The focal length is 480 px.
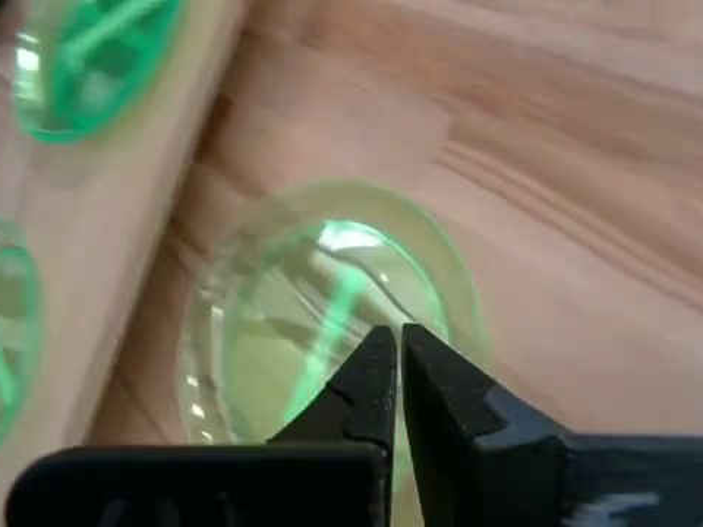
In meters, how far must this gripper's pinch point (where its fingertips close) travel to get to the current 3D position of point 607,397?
0.093

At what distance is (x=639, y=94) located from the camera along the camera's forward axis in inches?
6.75

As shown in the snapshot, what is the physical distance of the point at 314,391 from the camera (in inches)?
8.55

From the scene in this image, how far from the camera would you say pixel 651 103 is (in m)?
0.169

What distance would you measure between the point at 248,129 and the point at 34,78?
0.160 meters

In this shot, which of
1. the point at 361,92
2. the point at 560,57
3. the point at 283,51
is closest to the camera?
the point at 560,57

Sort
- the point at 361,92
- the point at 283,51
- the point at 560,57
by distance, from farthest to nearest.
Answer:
the point at 283,51 > the point at 361,92 > the point at 560,57

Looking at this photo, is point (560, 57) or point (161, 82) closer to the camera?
point (560, 57)

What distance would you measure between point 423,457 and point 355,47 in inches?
8.62

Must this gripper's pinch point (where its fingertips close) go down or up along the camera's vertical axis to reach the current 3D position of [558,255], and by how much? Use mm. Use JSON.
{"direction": "up", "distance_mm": 22}

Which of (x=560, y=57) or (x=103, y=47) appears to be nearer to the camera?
(x=560, y=57)

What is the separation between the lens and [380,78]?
0.233 meters

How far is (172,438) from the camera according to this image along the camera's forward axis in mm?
258

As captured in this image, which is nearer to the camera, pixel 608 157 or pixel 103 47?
pixel 608 157

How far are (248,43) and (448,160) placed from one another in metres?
0.163

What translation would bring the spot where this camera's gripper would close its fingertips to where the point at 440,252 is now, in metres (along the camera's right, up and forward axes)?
(0.027, 0.024, 0.090)

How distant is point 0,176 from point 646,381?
0.526 meters

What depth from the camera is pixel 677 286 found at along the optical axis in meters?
0.154

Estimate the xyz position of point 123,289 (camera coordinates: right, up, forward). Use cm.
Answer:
(-11.6, -1.3, 24.0)

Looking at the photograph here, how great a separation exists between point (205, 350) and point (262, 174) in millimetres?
101

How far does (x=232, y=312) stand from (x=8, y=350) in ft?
0.488

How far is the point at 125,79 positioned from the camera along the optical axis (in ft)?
0.873

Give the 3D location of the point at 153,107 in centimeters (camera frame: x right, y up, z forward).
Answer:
(-10.5, 8.3, 25.0)

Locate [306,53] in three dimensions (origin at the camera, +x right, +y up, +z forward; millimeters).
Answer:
(-25, 116, 263)

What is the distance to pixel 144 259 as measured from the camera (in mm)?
242

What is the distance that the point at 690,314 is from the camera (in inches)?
5.94

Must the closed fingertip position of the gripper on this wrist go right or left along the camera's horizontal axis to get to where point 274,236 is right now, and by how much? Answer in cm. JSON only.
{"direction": "left", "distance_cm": 5.0}
